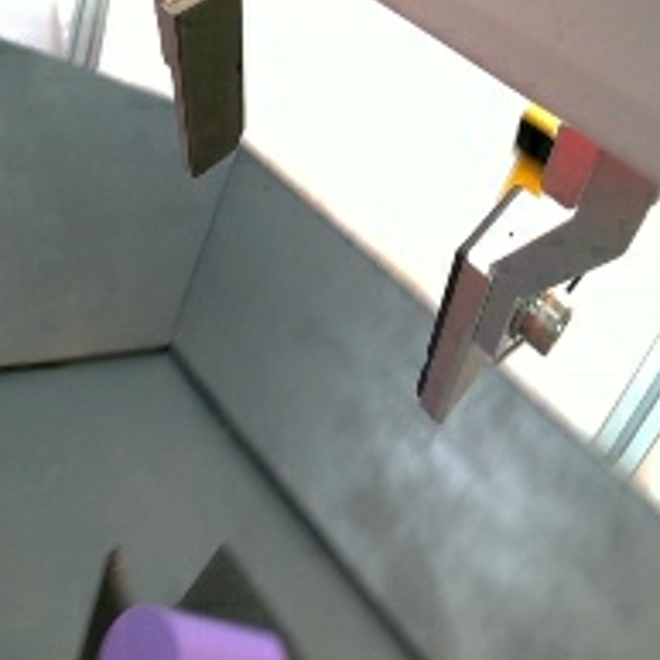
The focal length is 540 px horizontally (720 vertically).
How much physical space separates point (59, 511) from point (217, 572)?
0.112 m

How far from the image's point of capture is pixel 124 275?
0.503m

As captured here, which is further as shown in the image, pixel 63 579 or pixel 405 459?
pixel 405 459

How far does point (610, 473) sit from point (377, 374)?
204 mm

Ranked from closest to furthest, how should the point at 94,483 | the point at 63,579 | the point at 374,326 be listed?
the point at 63,579 < the point at 94,483 < the point at 374,326

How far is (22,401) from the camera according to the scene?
0.394 metres

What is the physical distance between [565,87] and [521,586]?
422mm

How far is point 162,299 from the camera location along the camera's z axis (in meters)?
0.539

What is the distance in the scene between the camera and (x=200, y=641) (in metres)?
0.198

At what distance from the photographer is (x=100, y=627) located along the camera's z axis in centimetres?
25.4

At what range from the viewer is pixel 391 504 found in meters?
0.460

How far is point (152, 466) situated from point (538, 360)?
15.90 inches

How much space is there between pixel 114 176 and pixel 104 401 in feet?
0.556

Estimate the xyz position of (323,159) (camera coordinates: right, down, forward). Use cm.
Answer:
(-1.0, -16.3, 69.0)

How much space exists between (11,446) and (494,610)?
0.374m

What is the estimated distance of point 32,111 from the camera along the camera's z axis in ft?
1.445

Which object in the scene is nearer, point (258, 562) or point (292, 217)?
point (258, 562)

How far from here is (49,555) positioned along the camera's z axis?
1.036ft

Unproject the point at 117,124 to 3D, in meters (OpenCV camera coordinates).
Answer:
(-0.208, -0.151, 0.514)

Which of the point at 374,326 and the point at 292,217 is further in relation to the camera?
the point at 292,217

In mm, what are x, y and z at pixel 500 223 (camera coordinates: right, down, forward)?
(32, -15, 104)

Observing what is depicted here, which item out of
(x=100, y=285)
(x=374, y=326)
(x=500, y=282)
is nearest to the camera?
(x=500, y=282)

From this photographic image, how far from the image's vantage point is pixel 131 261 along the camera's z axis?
0.511 metres
